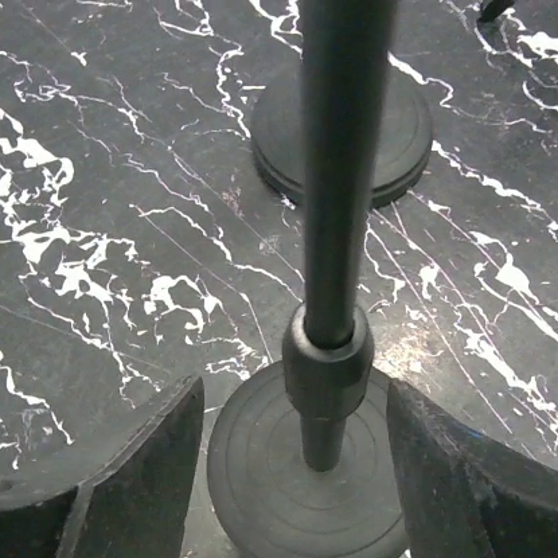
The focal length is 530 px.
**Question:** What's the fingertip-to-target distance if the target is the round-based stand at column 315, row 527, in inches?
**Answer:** Around 5.1 inches, I'd say.

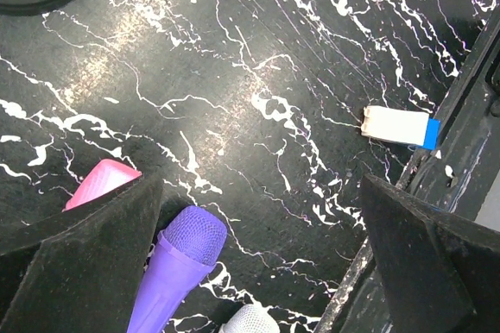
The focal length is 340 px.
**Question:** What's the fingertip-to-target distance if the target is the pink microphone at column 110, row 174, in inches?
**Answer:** Around 4.8 inches, I'd say.

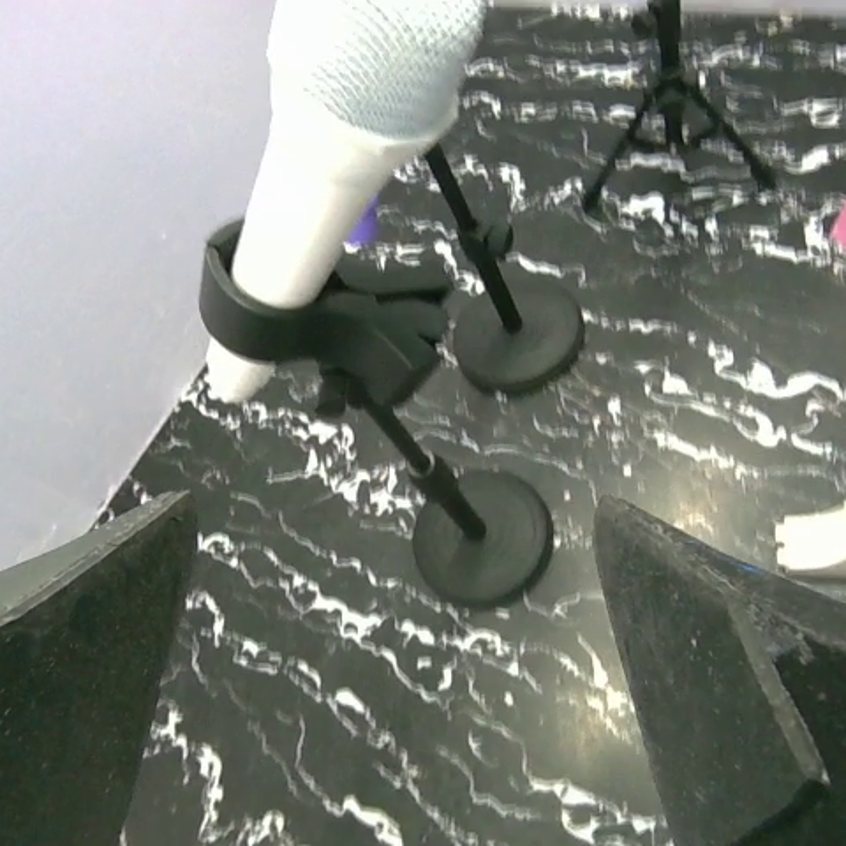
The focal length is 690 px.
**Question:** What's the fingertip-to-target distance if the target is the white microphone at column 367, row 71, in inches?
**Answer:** Around 4.0 inches, I'd say.

